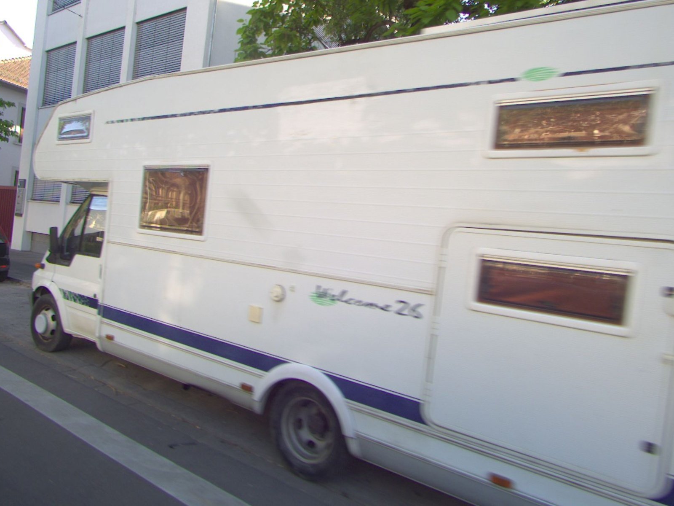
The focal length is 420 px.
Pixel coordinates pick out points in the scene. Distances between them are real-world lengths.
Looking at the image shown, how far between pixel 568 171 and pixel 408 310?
1.08m

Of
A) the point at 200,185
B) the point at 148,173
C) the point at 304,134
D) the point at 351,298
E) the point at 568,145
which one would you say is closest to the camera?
the point at 568,145

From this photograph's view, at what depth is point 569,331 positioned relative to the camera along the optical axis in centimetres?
200

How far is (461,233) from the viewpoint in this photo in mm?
2290

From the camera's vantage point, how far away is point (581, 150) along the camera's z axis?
2004 mm

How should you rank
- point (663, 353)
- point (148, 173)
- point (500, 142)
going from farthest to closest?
1. point (148, 173)
2. point (500, 142)
3. point (663, 353)

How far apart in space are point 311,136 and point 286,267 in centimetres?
89

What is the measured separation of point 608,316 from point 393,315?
1091mm

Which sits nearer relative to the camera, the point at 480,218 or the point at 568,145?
the point at 568,145

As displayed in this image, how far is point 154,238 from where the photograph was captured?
372 cm

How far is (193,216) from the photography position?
3482mm

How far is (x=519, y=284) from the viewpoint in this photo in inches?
84.0

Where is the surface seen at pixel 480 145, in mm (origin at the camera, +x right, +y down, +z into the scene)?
(781, -561, 2268)

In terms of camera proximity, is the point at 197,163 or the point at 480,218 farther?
the point at 197,163

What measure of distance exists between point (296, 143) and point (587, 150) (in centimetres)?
176

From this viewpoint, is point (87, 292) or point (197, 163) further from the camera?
point (87, 292)

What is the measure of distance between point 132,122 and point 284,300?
2.35 metres

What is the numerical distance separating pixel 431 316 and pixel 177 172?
8.53 feet

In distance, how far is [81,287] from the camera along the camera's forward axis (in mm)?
4561

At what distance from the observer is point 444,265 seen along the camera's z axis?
7.68 ft

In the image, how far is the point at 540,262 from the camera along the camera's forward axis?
2039 millimetres

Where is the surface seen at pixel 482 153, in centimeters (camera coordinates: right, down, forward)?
(79, -52, 227)

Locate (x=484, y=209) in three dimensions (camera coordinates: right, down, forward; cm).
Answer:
(80, -23, 226)
